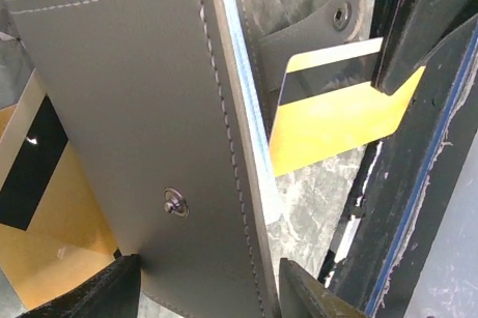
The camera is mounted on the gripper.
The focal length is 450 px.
the card holder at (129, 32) range from camera - 9.8cm
the card holder L-R distance from jaws - Left by 1.6cm
